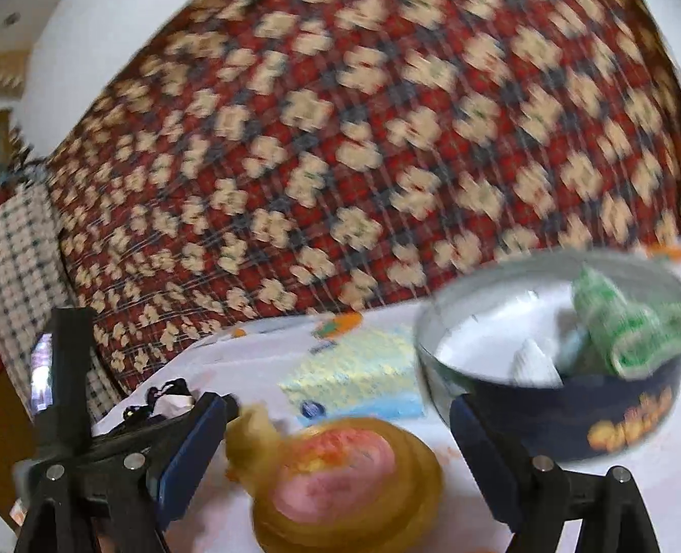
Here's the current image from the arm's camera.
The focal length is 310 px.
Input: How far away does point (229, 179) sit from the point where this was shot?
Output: About 51.8 cm
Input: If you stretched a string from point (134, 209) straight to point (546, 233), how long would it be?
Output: About 84.2 cm
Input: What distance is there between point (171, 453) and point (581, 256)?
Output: About 41.5 cm
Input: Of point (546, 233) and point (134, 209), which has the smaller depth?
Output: Point (546, 233)
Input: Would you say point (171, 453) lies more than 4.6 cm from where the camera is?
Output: Yep
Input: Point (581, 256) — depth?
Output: About 29.6 cm
